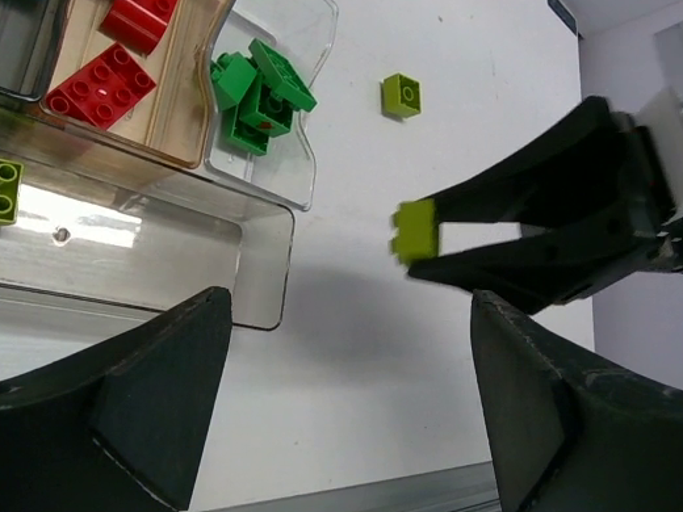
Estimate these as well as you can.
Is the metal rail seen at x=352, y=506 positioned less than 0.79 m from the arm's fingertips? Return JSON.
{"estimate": true}
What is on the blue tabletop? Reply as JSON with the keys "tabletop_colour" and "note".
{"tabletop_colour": "white", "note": "The tabletop is white, not blue; a small yellow-green brick and see-through bins rest on it."}
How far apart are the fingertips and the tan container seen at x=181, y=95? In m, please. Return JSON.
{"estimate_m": 0.244}
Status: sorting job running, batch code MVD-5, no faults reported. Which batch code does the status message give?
The batch code is MVD-5.
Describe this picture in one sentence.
A black gripper holds a small toy brick above a white table, beside clear bins with more coloured bricks in them.
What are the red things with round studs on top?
They are toy building bricks.
